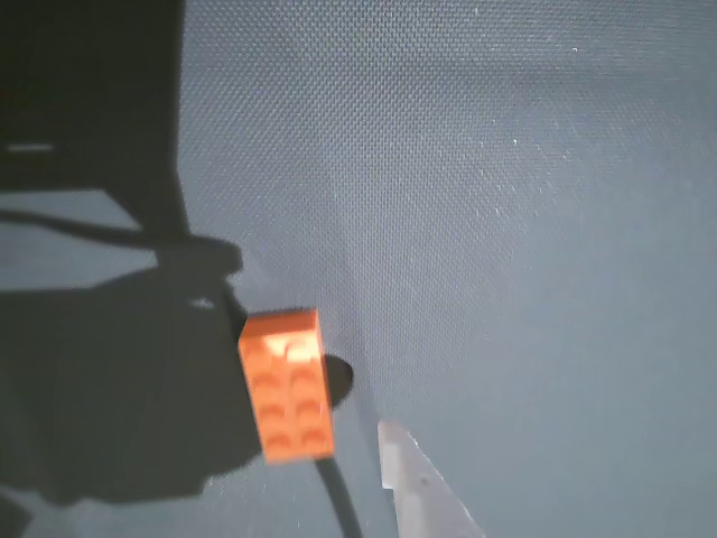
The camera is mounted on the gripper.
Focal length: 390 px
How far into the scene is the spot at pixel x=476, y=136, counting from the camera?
It's about 84 millimeters away.
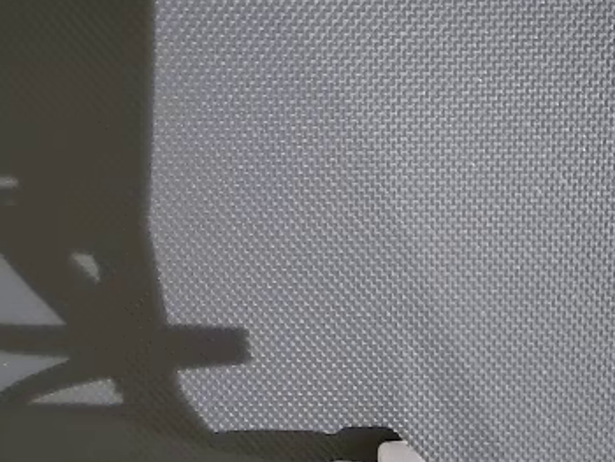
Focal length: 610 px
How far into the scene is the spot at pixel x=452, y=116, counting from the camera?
It's about 92 millimeters away.
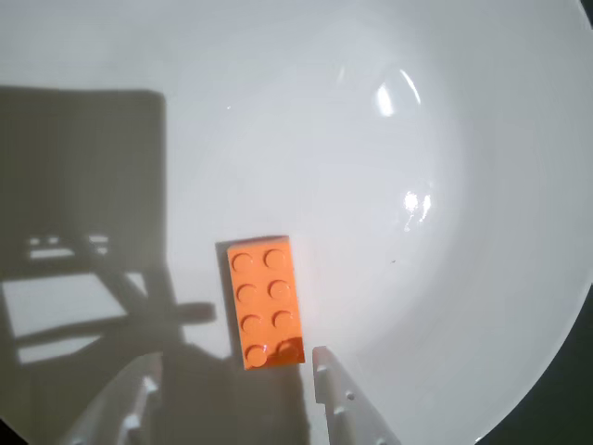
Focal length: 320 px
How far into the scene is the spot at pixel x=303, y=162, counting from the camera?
It's about 100 millimeters away.
